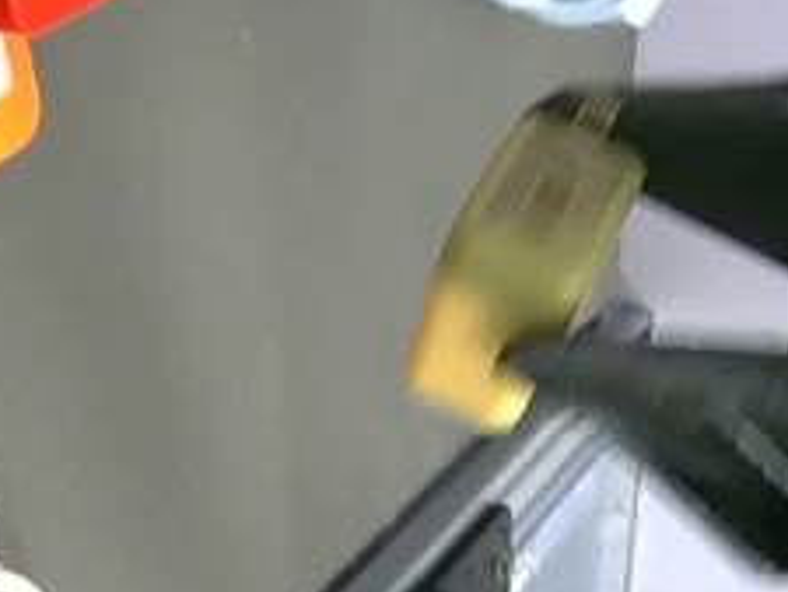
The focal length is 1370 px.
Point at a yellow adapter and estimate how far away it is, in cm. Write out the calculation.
Pixel: (555, 194)
Edges: (448, 412), (608, 93)
Size in pixels = sqrt((608 - 448)^2 + (412 - 93)^2) = 357 px
Actual size: about 6.5 cm
Depth = focal length * actual size / size in pixels = 1370 * 6.5 / 357 = 24.9 cm
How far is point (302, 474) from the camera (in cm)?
54.6
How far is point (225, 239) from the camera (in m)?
0.454
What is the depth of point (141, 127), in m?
0.402
